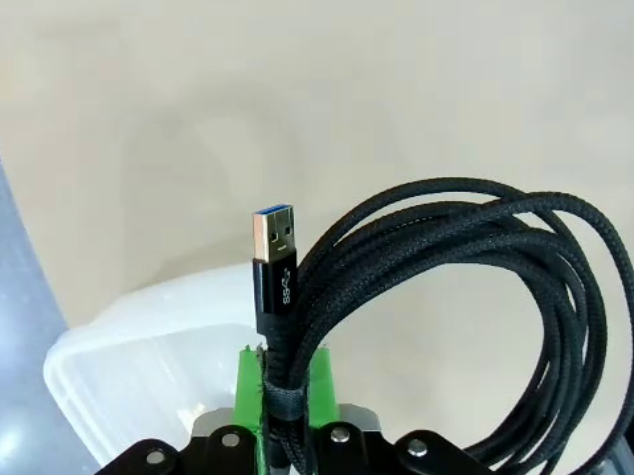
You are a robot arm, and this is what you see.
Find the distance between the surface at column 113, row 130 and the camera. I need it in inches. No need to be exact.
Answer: 14
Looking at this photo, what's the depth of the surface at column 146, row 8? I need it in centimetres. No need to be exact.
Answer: 32
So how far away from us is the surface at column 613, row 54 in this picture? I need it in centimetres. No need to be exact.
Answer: 32
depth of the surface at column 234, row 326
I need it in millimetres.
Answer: 428
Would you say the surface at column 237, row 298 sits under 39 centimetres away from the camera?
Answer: yes
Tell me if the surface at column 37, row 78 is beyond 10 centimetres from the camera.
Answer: yes
